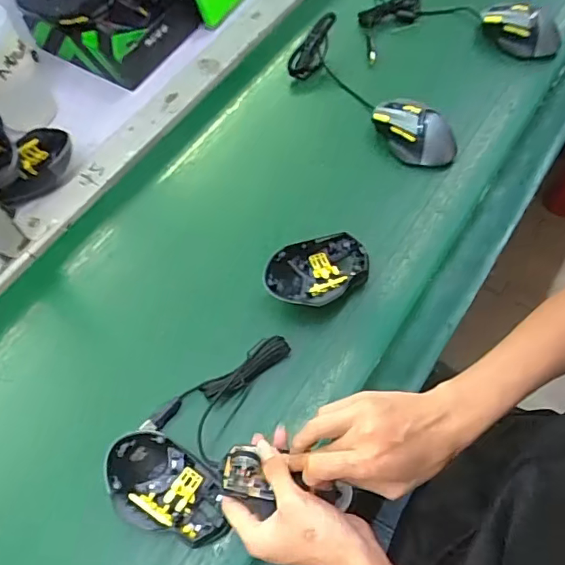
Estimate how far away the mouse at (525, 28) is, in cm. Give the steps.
Edges: (482, 31), (559, 31)
Physical size ~ 11.2 cm
Apparent size = 559 - 482 = 77 px
Focal length ~ 520 px
Distance = focal length * physical size / apparent size = 520 * 11.2 / 77 = 75.6 cm
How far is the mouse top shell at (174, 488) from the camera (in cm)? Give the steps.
Edges: (108, 452), (227, 532)
Physical size ~ 13.1 cm
Apparent size = sqrt((227 - 108)**2 + (532 - 452)**2) = 143 px
Distance = focal length * physical size / apparent size = 520 * 13.1 / 143 = 47.6 cm
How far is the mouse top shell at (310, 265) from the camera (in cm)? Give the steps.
Edges: (265, 285), (369, 261)
Physical size ~ 11.9 cm
Apparent size = sqrt((369 - 265)**2 + (285 - 261)**2) = 107 px
Distance = focal length * physical size / apparent size = 520 * 11.9 / 107 = 57.8 cm
